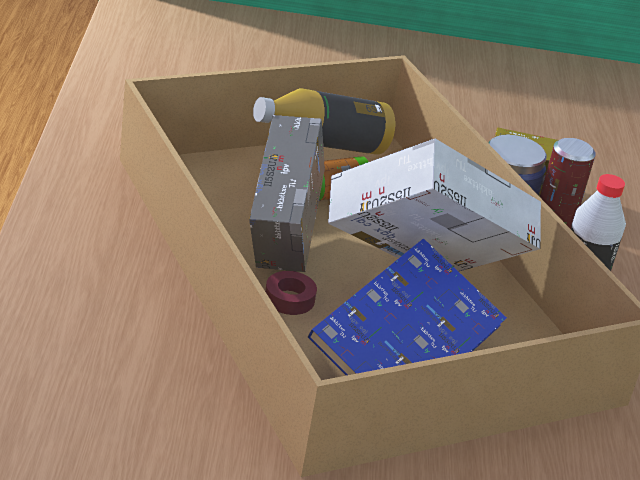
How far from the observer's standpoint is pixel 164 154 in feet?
5.310

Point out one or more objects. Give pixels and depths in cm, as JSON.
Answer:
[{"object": "bottle", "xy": [337, 118], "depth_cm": 168.8}]

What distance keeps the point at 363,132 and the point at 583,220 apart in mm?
300

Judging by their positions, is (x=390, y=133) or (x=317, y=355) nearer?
(x=317, y=355)

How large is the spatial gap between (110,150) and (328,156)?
0.294 meters

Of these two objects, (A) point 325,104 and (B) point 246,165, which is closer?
(A) point 325,104

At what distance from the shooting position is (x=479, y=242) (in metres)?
1.563

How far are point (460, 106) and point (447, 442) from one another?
74.3 cm

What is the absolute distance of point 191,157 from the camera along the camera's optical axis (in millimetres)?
1814

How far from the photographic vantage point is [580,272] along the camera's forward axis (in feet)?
5.119

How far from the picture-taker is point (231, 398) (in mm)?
1441

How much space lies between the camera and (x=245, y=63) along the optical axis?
81.02 inches

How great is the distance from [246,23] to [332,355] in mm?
866

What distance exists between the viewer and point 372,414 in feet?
4.426

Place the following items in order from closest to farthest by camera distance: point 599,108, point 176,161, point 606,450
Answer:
point 606,450, point 176,161, point 599,108

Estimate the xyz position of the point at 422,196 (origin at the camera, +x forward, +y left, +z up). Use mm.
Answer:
(1462, -109, 46)

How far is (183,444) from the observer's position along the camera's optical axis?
4.511ft

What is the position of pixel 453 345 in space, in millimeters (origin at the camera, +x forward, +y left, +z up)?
(1484, -145, -114)
